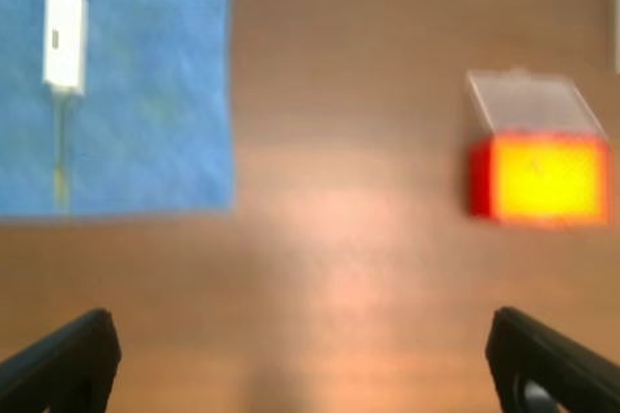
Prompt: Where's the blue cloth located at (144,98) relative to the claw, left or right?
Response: Left

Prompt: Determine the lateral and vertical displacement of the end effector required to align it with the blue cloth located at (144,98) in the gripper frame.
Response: Left 18.2 cm, then down 5.2 cm

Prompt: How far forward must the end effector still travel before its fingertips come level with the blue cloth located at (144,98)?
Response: About 36.2 cm

